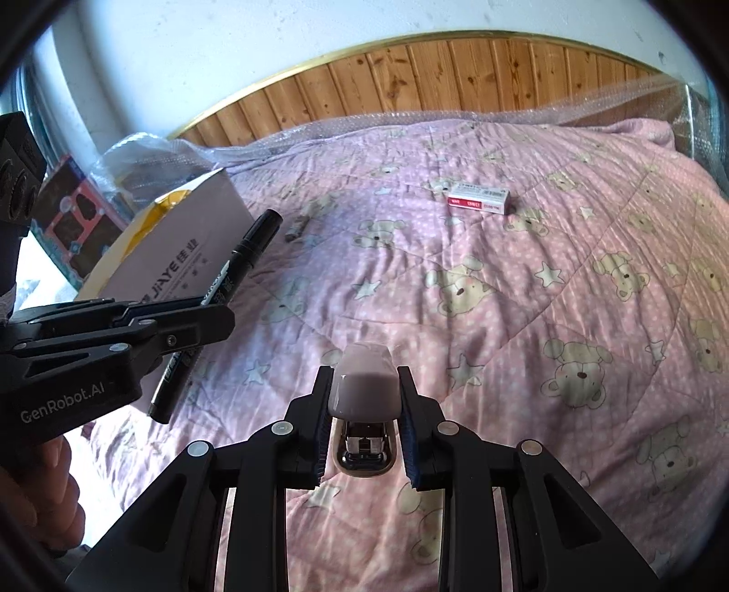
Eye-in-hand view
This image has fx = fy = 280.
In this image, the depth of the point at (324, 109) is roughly 56.4 cm.
